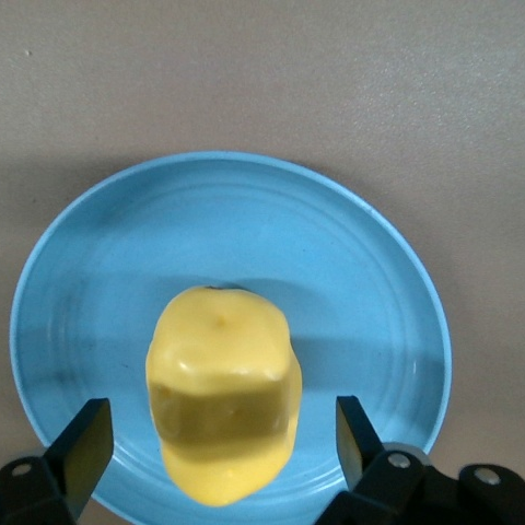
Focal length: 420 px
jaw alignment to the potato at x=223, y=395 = Left by 0mm, up by 11mm.
